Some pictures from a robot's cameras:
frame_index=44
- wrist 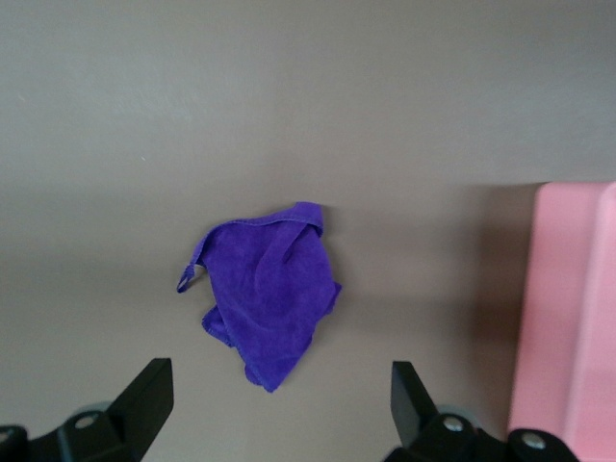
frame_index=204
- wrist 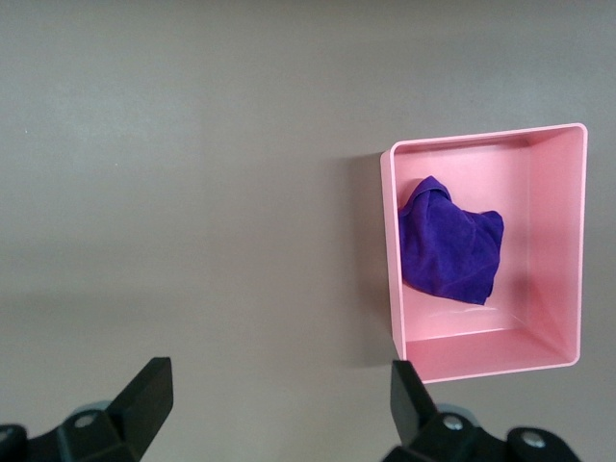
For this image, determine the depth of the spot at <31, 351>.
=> About 0.583 metres from the camera.
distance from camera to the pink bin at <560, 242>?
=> It's about 0.517 metres away.
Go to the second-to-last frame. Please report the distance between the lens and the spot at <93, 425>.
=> It's 0.103 metres away.
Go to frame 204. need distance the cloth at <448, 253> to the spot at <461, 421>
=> I'd say 0.463 metres.
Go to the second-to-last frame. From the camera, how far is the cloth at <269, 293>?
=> I'd estimate 0.350 metres.
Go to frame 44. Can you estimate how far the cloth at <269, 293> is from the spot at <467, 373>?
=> Somewhere around 0.230 metres.
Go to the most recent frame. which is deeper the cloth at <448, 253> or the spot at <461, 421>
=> Probably the cloth at <448, 253>.
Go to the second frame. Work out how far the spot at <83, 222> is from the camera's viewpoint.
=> Estimated at 0.549 metres.
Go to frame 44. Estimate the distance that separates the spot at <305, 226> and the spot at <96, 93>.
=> It's about 0.240 metres.
